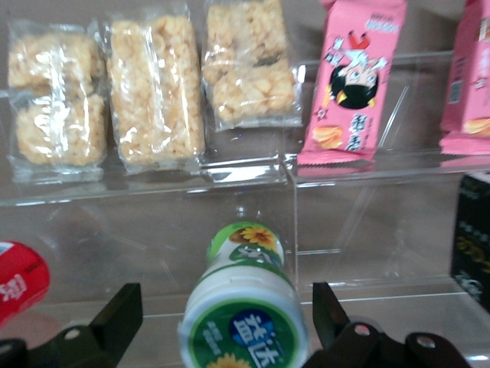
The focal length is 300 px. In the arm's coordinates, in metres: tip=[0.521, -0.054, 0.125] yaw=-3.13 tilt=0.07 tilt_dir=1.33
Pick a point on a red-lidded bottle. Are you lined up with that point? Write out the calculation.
Red-lidded bottle: at (17, 282)
Going straight down, the gripper lands at: (229, 285)
Error right in the picture ~ -0.131 m
Error up in the picture ~ -0.007 m
Picture right, in the arm's axes = (cos(yaw), sin(yaw)) = (cos(-3.13), sin(-3.13)) = (-1.000, -0.012)
Picture up, in the arm's axes = (-sin(yaw), cos(yaw)) = (0.012, -1.000)
Move = error right * picture right + error up * picture up = -0.131 * (-1.000, -0.012) + (-0.007) * (0.012, -1.000) = (0.131, 0.009) m
Goal = tip + move = (0.521, -0.054) + (0.131, 0.009) = (0.652, -0.045) m
Length of the move = sqrt(0.131**2 + 0.009**2) = 0.131 m
Lined up (within 0.02 m)? 0.131 >= 0.02, so no
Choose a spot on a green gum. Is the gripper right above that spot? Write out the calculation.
Green gum: at (243, 307)
Going straight down, the gripper lands at: (229, 285)
Error right in the picture ~ 0.009 m
Error up in the picture ~ 0.012 m, after correcting for the viewing angle (in raw pixels, the point is below the landing spot)
Picture right, in the arm's axes = (cos(yaw), sin(yaw)) = (cos(-3.13), sin(-3.13)) = (-1.000, -0.012)
Picture up, in the arm's axes = (-sin(yaw), cos(yaw)) = (0.012, -1.000)
Move = error right * picture right + error up * picture up = 0.009 * (-1.000, -0.012) + 0.012 * (0.012, -1.000) = (-0.009, -0.012) m
Goal = tip + move = (0.521, -0.054) + (-0.009, -0.012) = (0.512, -0.066) m
Length of the move = sqrt((-0.009)**2 + (-0.012)**2) = 0.015 m
Lined up (within 0.02 m)? 0.015 < 0.02, so yes
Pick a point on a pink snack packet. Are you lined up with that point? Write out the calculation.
Pink snack packet: at (349, 77)
Going straight down, the gripper lands at: (229, 285)
Error right in the picture ~ 0.079 m
Error up in the picture ~ 0.113 m
Picture right, in the arm's axes = (cos(yaw), sin(yaw)) = (cos(-3.13), sin(-3.13)) = (-1.000, -0.012)
Picture up, in the arm's axes = (-sin(yaw), cos(yaw)) = (0.012, -1.000)
Move = error right * picture right + error up * picture up = 0.079 * (-1.000, -0.012) + 0.113 * (0.012, -1.000) = (-0.078, -0.114) m
Goal = tip + move = (0.521, -0.054) + (-0.078, -0.114) = (0.443, -0.168) m
Length of the move = sqrt((-0.078)**2 + (-0.114)**2) = 0.138 m
Lined up (within 0.02 m)? 0.138 >= 0.02, so no
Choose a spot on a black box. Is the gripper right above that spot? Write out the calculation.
Black box: at (475, 230)
Going straight down, the gripper lands at: (229, 285)
Error right in the picture ~ 0.141 m
Error up in the picture ~ 0.020 m
Picture right, in the arm's axes = (cos(yaw), sin(yaw)) = (cos(-3.13), sin(-3.13)) = (-1.000, -0.012)
Picture up, in the arm's axes = (-sin(yaw), cos(yaw)) = (0.012, -1.000)
Move = error right * picture right + error up * picture up = 0.141 * (-1.000, -0.012) + 0.020 * (0.012, -1.000) = (-0.141, -0.022) m
Goal = tip + move = (0.521, -0.054) + (-0.141, -0.022) = (0.380, -0.076) m
Length of the move = sqrt((-0.141)**2 + (-0.022)**2) = 0.143 m
Lined up (within 0.02 m)? 0.143 >= 0.02, so no
